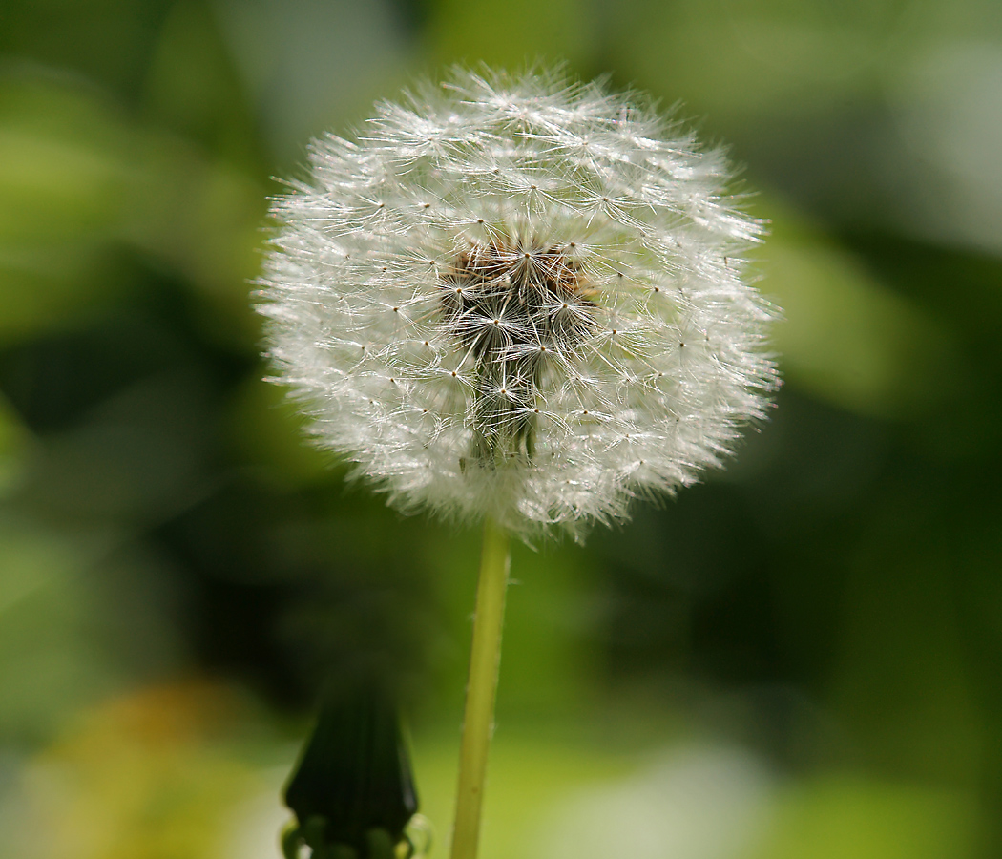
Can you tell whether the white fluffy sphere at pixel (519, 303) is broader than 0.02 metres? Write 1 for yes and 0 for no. 1
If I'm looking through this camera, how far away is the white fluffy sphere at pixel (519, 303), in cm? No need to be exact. 9 centimetres.
